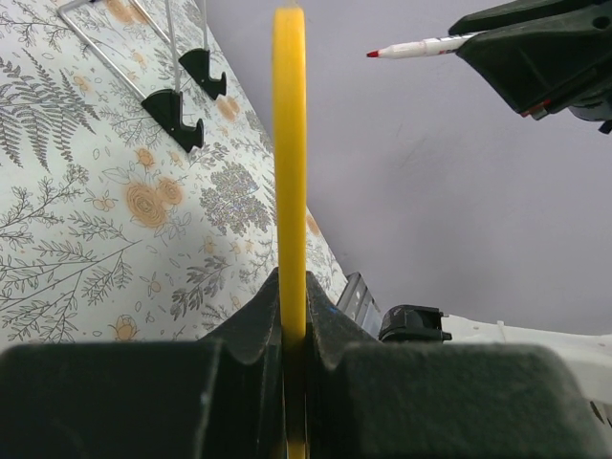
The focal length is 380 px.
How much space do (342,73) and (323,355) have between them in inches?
25.69

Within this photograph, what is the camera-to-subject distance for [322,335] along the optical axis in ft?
0.276

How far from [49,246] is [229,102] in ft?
1.337

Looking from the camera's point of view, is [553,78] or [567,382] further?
[553,78]

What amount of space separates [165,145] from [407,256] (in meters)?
0.482

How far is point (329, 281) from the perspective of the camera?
61.8 centimetres

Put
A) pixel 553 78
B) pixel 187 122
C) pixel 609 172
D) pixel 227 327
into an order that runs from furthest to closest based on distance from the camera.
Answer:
pixel 609 172 → pixel 187 122 → pixel 553 78 → pixel 227 327

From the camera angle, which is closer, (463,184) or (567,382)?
(567,382)

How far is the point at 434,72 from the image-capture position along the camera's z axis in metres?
0.602

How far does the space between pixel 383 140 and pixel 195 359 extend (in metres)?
0.661

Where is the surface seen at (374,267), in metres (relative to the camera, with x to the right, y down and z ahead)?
(0.147, 0.066, 0.727)

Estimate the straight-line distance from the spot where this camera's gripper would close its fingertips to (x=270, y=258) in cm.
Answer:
33.6

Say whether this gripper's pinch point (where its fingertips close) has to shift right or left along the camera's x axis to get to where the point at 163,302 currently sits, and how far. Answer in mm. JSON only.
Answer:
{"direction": "left", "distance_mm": 107}

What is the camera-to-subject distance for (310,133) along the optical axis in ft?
2.254

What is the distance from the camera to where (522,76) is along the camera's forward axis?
24.7cm

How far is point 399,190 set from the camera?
0.672 metres

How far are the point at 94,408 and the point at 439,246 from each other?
70.4cm

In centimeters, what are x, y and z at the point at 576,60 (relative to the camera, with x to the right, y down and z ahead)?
(17.9, -11.1, 23.9)

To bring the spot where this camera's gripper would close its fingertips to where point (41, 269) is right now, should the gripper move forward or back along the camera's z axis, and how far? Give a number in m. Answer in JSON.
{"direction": "forward", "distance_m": 0.081}

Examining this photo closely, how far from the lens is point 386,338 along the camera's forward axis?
0.420 metres

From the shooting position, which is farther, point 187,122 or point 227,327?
point 187,122

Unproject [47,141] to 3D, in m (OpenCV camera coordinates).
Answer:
(-0.185, -0.068, 0.273)

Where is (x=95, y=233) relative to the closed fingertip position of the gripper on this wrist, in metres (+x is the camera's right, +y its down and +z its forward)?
(-0.149, -0.017, 0.125)

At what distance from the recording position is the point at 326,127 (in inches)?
26.62

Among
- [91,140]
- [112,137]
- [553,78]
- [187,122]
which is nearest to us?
[553,78]

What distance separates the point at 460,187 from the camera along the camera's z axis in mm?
640

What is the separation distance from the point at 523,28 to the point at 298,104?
0.751 ft
